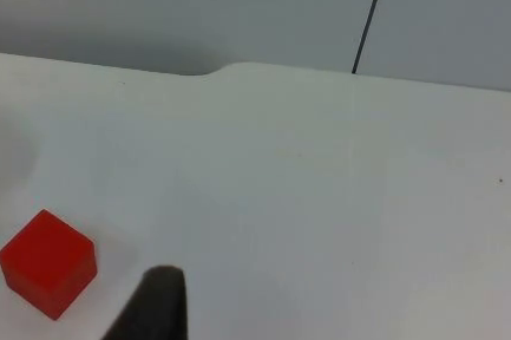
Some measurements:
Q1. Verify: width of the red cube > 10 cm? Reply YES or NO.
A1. NO.

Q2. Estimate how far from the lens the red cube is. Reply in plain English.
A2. About 50.9 cm from the camera.

